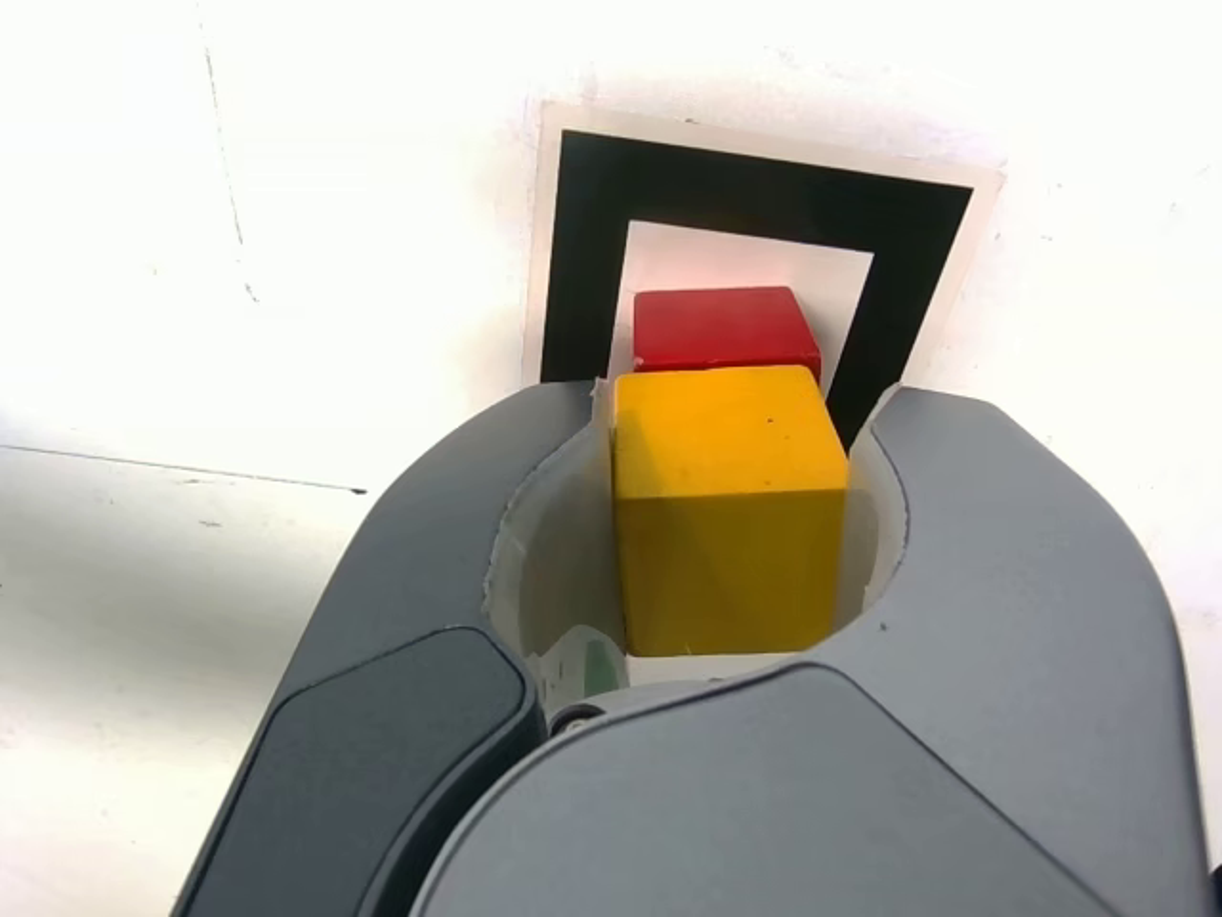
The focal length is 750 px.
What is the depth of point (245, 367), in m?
0.21
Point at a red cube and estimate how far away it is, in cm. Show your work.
Position in the image: (684, 329)
Endpoints: (635, 323), (812, 335)
Size in the image = √((812 − 635)² + (335 − 323)²) = 177 px
Physical size ≈ 4.1 cm
Distance = focal length × physical size ÷ size in the image = 750 × 4.1 ÷ 177 = 17.4 cm
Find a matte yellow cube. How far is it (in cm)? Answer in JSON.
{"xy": [732, 469], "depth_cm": 12.4}
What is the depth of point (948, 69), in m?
0.16
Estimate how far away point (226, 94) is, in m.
0.17
